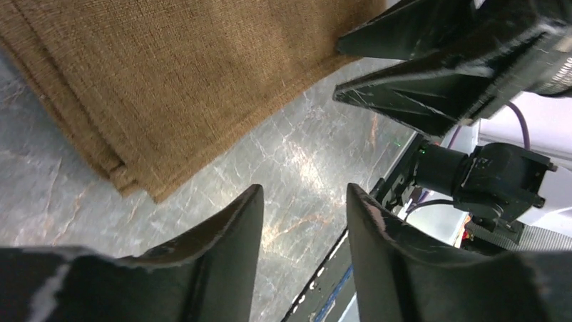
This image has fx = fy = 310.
The cloth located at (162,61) sits 0.093 m from the gripper's fingertips.
